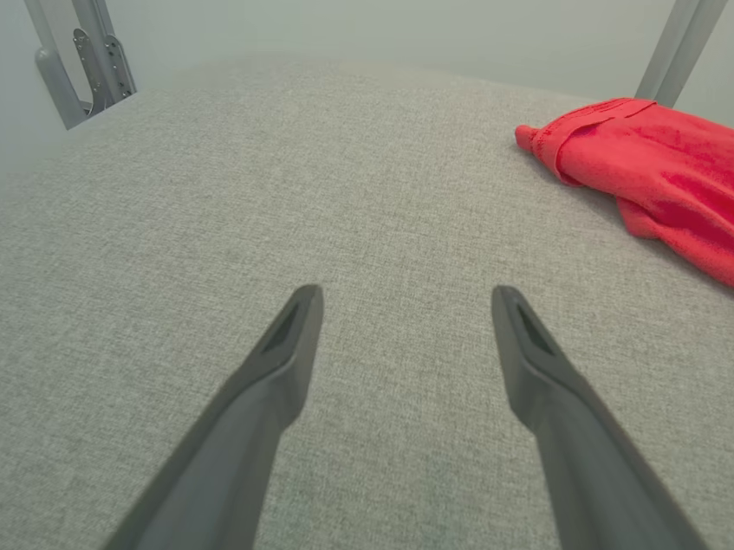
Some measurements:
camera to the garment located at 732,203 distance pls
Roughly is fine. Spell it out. Twenty centimetres
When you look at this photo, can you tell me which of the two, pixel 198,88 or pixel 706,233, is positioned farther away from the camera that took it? Pixel 198,88
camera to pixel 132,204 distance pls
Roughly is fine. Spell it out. Twenty-two centimetres
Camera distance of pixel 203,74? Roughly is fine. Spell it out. Thirty-three centimetres
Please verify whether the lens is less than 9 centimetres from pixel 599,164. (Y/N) N
